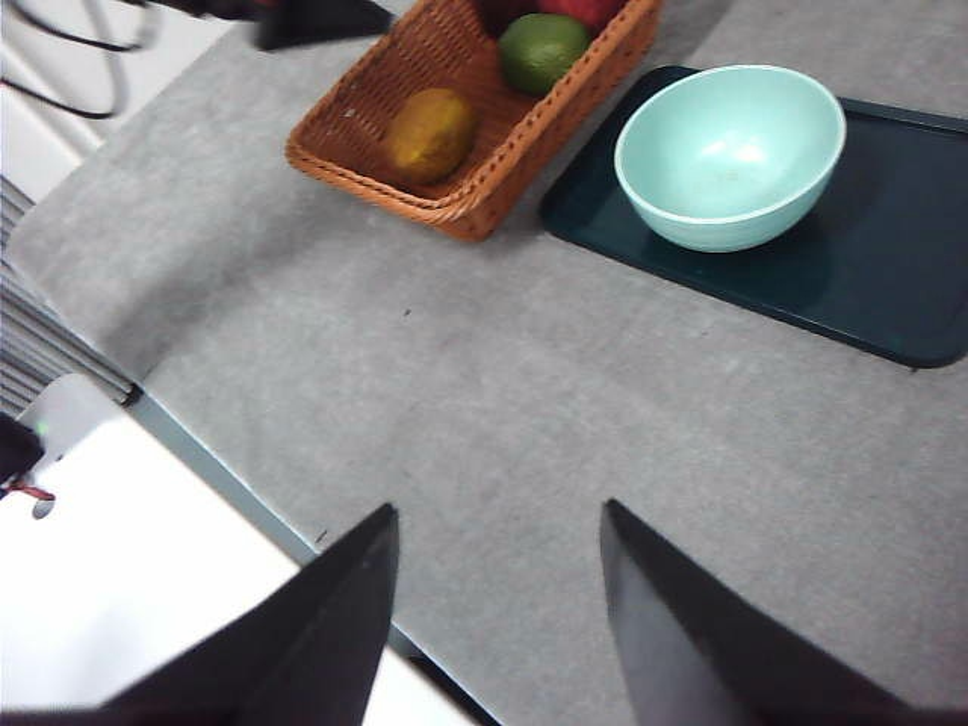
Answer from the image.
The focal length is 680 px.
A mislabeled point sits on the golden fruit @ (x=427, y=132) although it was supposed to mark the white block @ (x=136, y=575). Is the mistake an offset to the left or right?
Right.

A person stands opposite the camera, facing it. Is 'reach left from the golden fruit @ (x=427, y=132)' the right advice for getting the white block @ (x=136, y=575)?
No.

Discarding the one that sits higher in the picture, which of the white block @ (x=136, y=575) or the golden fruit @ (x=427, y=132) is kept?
The white block.

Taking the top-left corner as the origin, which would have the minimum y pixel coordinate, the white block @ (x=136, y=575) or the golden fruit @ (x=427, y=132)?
The golden fruit.

